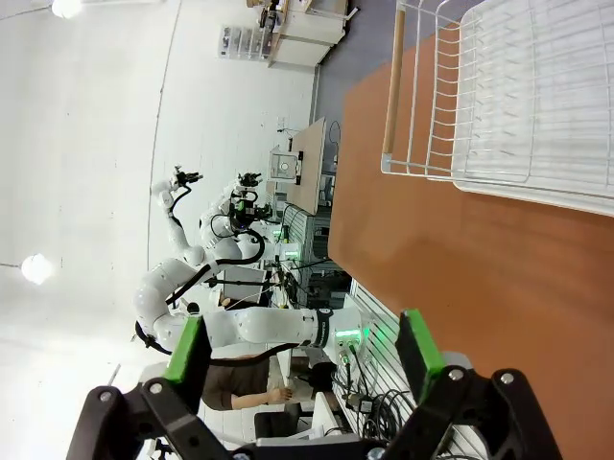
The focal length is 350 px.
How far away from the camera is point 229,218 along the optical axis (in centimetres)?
118.3

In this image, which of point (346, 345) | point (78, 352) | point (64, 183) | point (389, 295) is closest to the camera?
point (389, 295)

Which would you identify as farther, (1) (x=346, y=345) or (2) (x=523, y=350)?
(1) (x=346, y=345)

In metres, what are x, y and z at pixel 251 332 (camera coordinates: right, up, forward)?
(-0.163, -0.281, 0.978)

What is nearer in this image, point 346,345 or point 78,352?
point 346,345

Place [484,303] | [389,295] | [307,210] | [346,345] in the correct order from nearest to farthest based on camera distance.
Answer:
[484,303] < [389,295] < [346,345] < [307,210]

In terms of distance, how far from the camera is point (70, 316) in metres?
4.966

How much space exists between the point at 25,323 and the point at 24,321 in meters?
0.070

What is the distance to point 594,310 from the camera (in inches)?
10.58

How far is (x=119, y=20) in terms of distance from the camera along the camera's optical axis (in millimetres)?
4564

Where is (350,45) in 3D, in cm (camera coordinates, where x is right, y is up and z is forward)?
(61.7, 273.1, 442.5)

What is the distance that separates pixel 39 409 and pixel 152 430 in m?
5.019

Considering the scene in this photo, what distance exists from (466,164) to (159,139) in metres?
5.762

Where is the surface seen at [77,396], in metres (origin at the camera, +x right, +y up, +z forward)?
(-3.108, -2.164, 3.583)

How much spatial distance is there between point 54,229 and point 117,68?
9.943ft

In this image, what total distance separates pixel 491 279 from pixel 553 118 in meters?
0.237

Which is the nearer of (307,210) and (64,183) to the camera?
(307,210)

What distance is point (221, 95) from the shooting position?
543.7cm

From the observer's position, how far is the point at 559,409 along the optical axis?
284 mm

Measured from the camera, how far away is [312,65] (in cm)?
566.9

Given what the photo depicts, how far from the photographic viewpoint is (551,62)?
0.321m

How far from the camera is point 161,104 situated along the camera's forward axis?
17.040 ft

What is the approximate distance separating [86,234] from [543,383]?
645.3 cm
